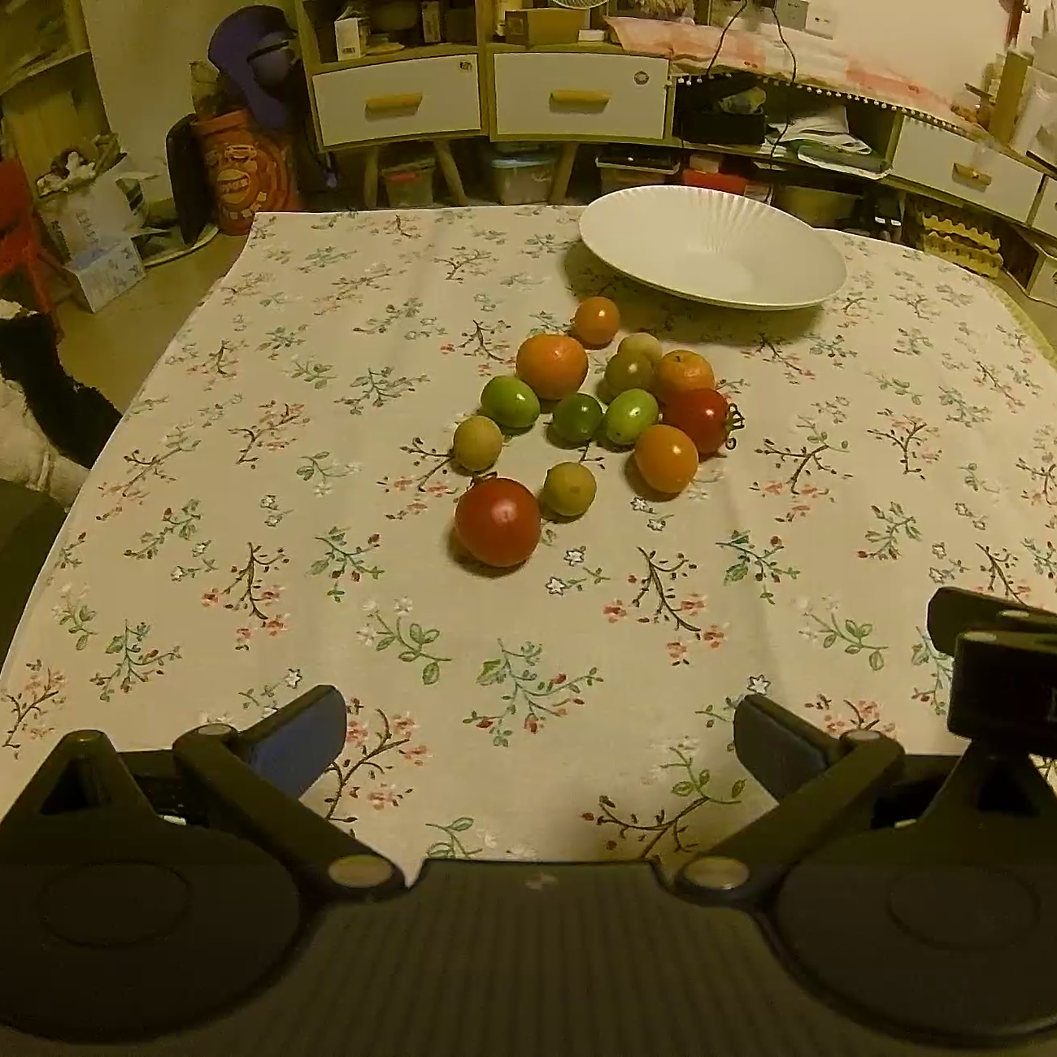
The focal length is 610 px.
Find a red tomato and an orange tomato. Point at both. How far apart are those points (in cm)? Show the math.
Red tomato: at (498, 515), depth ≈ 26.4 cm
Orange tomato: at (551, 365), depth ≈ 32.1 cm
Offset across the image ≈ 9.0 cm
Depth offset = 32.1 - 26.4 = 5.7 cm
Straight-line distance = sqrt(offset across the image^2 + depth offset^2) = sqrt(9.0^2 + 5.7^2) = 10.7 cm
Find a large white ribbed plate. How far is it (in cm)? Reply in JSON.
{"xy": [701, 244], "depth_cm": 44.9}
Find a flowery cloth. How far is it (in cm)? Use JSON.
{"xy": [254, 545], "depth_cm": 29.0}
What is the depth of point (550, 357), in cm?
32.1
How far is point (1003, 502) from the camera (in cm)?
29.6
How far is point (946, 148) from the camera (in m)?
0.919
